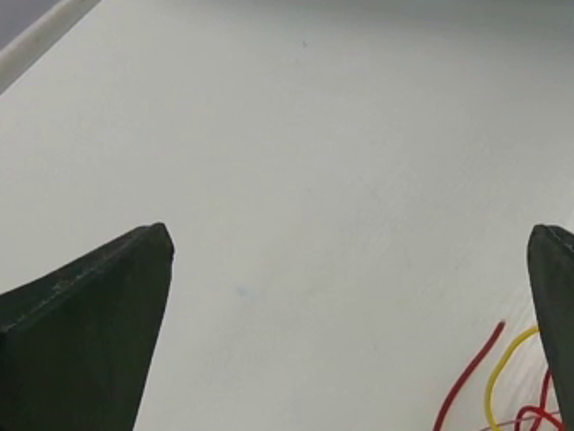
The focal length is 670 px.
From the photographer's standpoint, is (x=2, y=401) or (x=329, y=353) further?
(x=329, y=353)

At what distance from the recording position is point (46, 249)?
1.523ft

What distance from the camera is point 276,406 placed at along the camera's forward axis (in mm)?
367

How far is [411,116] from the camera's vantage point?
1.400ft

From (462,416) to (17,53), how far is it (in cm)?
46.0

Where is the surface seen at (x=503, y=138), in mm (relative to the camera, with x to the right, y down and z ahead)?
(134, -47, 398)

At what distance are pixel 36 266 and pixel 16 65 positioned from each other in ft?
0.657

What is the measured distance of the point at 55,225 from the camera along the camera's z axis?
47.1 centimetres

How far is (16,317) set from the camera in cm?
9.9

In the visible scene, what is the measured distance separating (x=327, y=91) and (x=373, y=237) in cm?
11.8

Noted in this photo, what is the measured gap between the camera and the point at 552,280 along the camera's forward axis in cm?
12.6

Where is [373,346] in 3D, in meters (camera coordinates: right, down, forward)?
(0.048, 0.071, 0.365)

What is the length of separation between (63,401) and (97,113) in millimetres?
429

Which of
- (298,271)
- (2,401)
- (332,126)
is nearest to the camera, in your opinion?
(2,401)

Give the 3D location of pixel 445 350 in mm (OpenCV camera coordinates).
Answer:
(84, 71, 352)

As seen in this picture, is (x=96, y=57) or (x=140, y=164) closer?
(x=140, y=164)

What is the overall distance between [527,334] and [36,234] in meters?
0.324

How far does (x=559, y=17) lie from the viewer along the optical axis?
42.8cm

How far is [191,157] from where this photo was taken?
46.5cm

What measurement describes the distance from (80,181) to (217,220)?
0.372 ft

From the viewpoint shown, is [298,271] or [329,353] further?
[298,271]

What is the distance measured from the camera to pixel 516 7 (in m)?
0.442

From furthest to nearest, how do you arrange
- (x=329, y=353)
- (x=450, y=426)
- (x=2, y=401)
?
(x=329, y=353)
(x=450, y=426)
(x=2, y=401)
